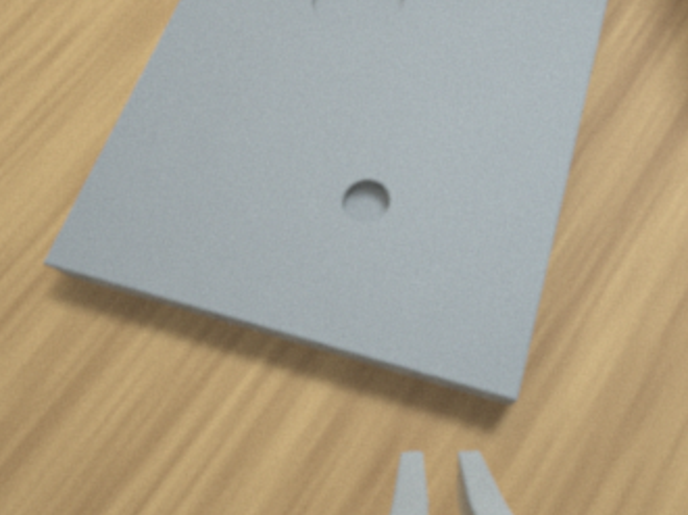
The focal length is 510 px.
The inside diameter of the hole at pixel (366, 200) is 16 millimetres.
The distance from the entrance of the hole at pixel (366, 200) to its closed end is 5 millimetres.
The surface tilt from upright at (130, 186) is 90°.
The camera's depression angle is 66°.
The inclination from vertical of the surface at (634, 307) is 90°.
